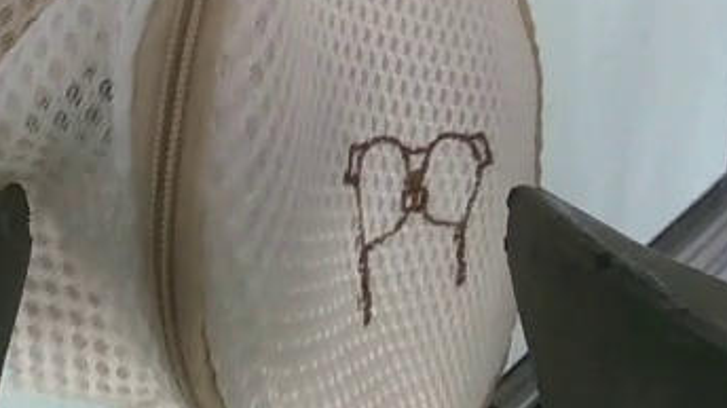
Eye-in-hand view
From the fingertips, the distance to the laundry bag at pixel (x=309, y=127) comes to 1.5 centimetres.
